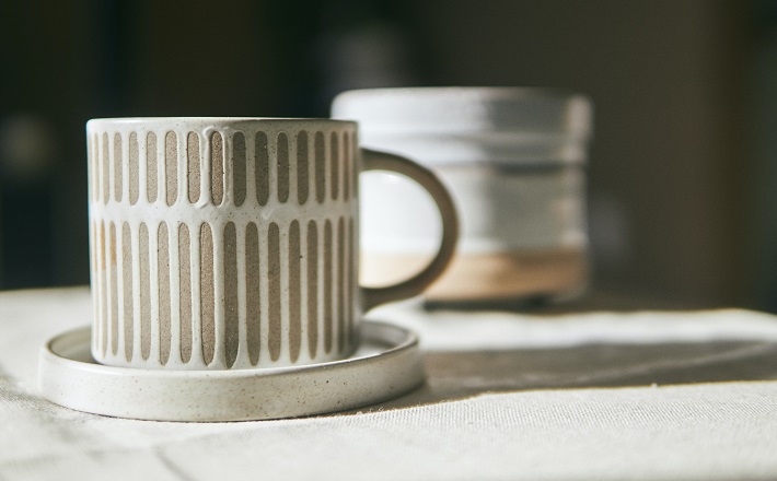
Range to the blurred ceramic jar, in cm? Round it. 58
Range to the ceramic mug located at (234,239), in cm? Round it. 40
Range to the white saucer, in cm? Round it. 39
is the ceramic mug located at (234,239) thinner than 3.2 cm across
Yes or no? No.
